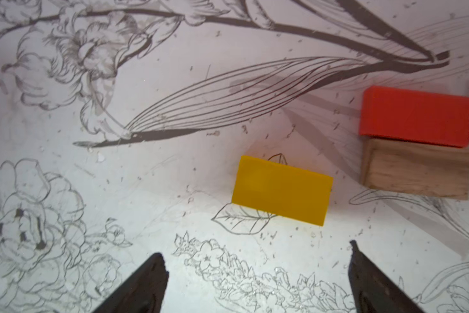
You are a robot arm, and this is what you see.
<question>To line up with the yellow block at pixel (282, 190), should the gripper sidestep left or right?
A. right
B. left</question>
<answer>A.</answer>
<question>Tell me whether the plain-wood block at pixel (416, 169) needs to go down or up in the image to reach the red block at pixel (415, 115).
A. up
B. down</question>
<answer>A.</answer>
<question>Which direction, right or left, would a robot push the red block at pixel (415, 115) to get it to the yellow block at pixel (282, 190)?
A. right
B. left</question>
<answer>B.</answer>
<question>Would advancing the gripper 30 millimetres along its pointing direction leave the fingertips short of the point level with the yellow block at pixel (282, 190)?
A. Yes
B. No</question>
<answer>A.</answer>
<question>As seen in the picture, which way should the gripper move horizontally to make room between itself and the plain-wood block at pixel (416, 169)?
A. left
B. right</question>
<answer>A.</answer>
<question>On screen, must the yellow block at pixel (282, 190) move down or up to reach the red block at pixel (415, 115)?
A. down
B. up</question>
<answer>B.</answer>
